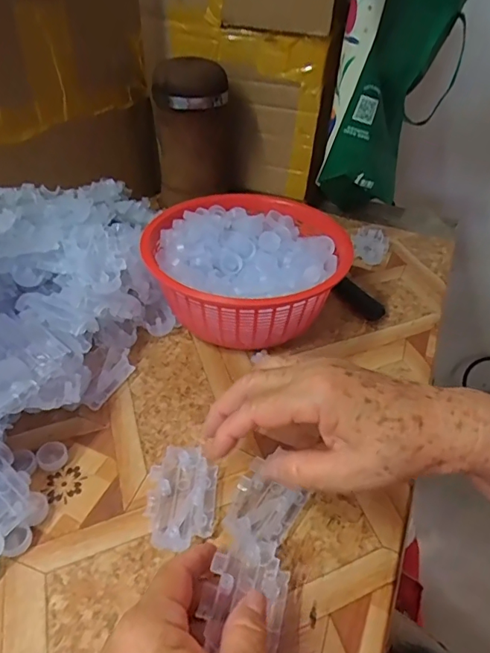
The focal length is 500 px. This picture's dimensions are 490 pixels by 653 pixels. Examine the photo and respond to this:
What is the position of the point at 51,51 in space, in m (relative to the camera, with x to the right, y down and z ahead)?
(-0.195, -0.277, 0.499)

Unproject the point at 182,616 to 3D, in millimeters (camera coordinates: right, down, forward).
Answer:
(-28, 130, 222)

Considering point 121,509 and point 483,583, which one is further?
point 483,583

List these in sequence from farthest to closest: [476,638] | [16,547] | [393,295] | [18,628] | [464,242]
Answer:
[464,242]
[476,638]
[393,295]
[16,547]
[18,628]

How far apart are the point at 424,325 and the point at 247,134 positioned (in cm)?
34.9

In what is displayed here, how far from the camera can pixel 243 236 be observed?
0.497 metres

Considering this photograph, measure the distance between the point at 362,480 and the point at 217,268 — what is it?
0.846 feet

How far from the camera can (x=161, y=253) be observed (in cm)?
47.2

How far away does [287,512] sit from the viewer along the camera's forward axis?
1.075 ft

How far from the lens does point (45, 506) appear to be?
327 mm

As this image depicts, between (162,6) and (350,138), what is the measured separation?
27.8 centimetres

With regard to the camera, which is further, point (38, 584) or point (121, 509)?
point (121, 509)

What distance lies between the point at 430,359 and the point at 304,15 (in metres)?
0.435

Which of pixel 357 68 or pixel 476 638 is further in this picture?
pixel 476 638

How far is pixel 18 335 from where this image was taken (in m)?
0.369

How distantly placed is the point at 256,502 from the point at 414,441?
12.3 cm

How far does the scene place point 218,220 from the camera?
50.0 cm

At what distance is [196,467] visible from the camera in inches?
13.80

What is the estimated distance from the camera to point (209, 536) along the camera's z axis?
12.42 inches

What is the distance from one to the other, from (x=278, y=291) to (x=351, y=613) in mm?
247

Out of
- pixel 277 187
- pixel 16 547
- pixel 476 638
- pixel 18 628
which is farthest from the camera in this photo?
pixel 476 638

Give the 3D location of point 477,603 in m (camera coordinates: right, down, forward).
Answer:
(0.481, 0.574, 1.025)

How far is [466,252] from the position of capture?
134.9cm
